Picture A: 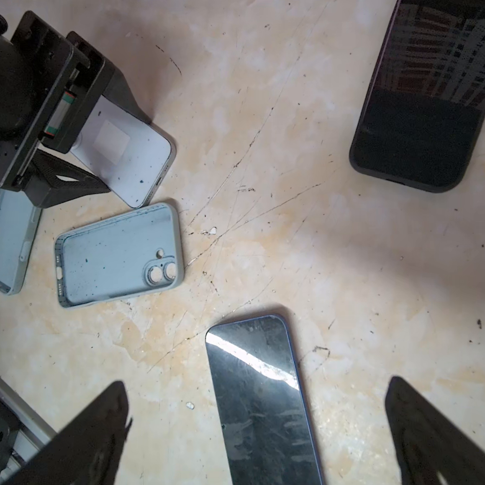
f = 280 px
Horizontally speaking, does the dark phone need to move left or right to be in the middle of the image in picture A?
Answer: left
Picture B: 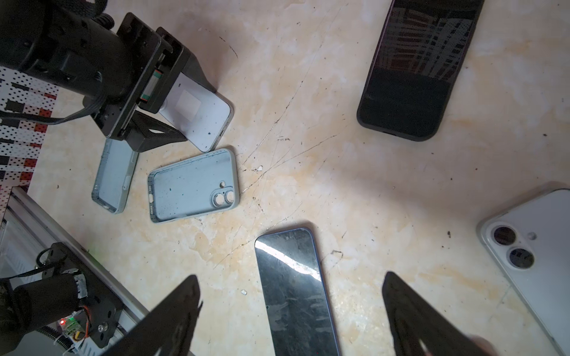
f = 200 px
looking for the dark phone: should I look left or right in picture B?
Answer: right
